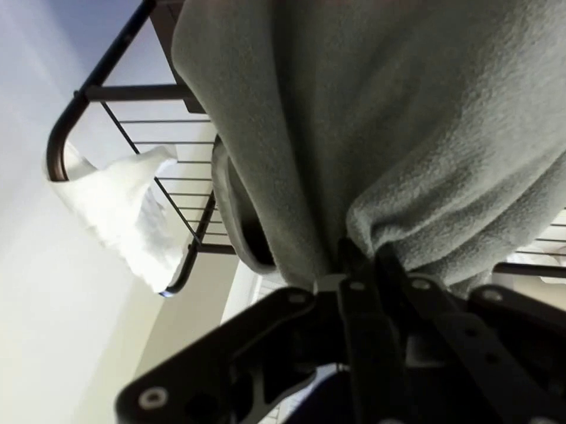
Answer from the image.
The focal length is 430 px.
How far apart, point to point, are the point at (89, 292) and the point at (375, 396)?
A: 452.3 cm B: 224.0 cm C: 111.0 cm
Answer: C: 111.0 cm
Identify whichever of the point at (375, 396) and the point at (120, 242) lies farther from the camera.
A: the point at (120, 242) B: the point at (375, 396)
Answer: A: the point at (120, 242)
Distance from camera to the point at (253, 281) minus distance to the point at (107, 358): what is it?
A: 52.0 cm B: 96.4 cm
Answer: A: 52.0 cm
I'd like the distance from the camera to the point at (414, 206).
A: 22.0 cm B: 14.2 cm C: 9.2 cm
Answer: B: 14.2 cm
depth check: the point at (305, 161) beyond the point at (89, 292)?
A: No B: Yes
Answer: A: No
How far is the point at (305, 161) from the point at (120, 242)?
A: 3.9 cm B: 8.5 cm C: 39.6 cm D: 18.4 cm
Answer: C: 39.6 cm
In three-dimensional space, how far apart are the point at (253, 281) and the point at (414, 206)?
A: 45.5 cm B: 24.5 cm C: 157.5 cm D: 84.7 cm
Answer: C: 157.5 cm
